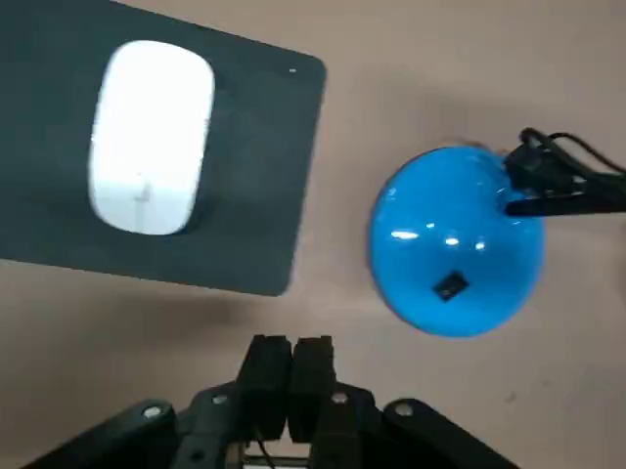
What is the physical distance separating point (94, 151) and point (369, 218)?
0.174 meters

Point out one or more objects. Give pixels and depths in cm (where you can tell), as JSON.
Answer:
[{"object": "black cable", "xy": [566, 161]}, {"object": "mouse", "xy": [151, 137], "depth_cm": 21.5}]

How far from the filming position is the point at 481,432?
0.957ft

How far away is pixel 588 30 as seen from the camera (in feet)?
0.982

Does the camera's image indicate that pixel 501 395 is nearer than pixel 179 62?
No

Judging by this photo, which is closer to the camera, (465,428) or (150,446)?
(150,446)

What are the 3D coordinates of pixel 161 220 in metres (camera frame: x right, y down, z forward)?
(-0.091, -0.011, 0.224)

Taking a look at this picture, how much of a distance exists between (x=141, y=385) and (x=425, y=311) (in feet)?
0.642

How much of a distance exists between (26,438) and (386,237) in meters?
0.254

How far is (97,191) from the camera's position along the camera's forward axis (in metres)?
0.215

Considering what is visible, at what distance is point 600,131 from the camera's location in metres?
0.305

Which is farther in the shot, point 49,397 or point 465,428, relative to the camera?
point 465,428

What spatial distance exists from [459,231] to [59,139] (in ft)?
0.868

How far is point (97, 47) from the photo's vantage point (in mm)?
226

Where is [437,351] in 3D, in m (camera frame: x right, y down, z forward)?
(0.091, 0.084, 0.281)

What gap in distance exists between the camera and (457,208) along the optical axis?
0.878 ft

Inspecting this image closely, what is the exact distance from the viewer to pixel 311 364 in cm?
11.9

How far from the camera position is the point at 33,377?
22.5 cm
